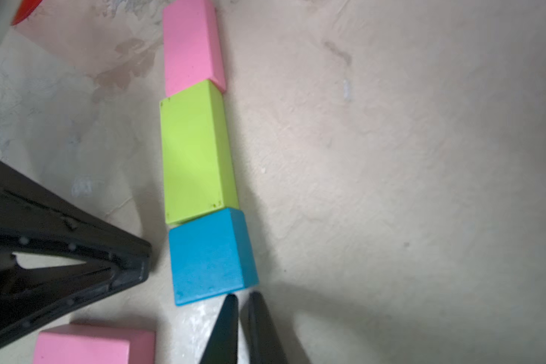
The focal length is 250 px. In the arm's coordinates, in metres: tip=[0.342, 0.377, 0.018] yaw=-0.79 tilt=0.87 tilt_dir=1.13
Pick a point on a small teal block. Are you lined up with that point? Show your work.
Small teal block: at (211, 250)
Spot straight below the gripper: (245, 312)
Offset right in the image ~ -0.009 m
Offset up in the image ~ 0.020 m
Image right, in the arm's axes = (cos(yaw), sin(yaw)) = (cos(-0.79), sin(-0.79)) = (0.704, -0.710)
Image up, in the arm's axes = (-sin(yaw), cos(yaw)) = (0.710, 0.704)
Move = offset right * image right + offset up * image up = -0.009 * (0.704, -0.710) + 0.020 * (0.710, 0.704) = (0.008, 0.020) m
Goal = tip + move = (0.342, 0.377) + (0.008, 0.020) = (0.350, 0.397) m
Length of the move = sqrt(0.008**2 + 0.020**2) = 0.022 m
Lined up (within 0.02 m)? 0.022 >= 0.02, so no
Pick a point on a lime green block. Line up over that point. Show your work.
Lime green block: at (199, 180)
Spot straight below the gripper: (245, 312)
Offset right in the image ~ -0.017 m
Offset up in the image ~ 0.047 m
Image right, in the arm's axes = (cos(yaw), sin(yaw)) = (cos(-0.79), sin(-0.79)) = (0.704, -0.710)
Image up, in the arm's axes = (-sin(yaw), cos(yaw)) = (0.710, 0.704)
Move = offset right * image right + offset up * image up = -0.017 * (0.704, -0.710) + 0.047 * (0.710, 0.704) = (0.021, 0.045) m
Goal = tip + move = (0.342, 0.377) + (0.021, 0.045) = (0.363, 0.422) m
Length of the move = sqrt(0.021**2 + 0.045**2) = 0.050 m
Lined up before moving (within 0.02 m)? 0.050 >= 0.02, so no
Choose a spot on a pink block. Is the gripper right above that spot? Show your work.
Pink block: at (87, 359)
Spot straight below the gripper: (245, 312)
Offset right in the image ~ -0.068 m
Offset up in the image ~ -0.020 m
Image right, in the arm's axes = (cos(yaw), sin(yaw)) = (cos(-0.79), sin(-0.79)) = (0.704, -0.710)
Image up, in the arm's axes = (-sin(yaw), cos(yaw)) = (0.710, 0.704)
Move = offset right * image right + offset up * image up = -0.068 * (0.704, -0.710) + (-0.020) * (0.710, 0.704) = (-0.062, 0.034) m
Goal = tip + move = (0.342, 0.377) + (-0.062, 0.034) = (0.280, 0.411) m
Length of the move = sqrt((-0.062)**2 + 0.034**2) = 0.071 m
Lined up (within 0.02 m)? 0.071 >= 0.02, so no
